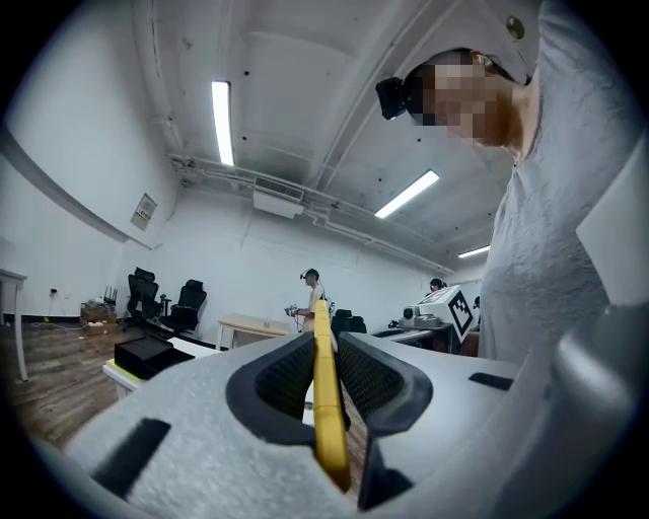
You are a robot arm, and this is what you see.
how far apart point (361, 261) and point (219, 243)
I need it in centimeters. 296.8 centimeters
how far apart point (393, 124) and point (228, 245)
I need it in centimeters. 327.3 centimeters
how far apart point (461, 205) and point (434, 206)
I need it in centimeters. 65.3 centimeters
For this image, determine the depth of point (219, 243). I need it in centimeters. 248.7 centimeters
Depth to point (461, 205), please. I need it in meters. 2.618 meters
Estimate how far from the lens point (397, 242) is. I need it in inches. 149.9 inches
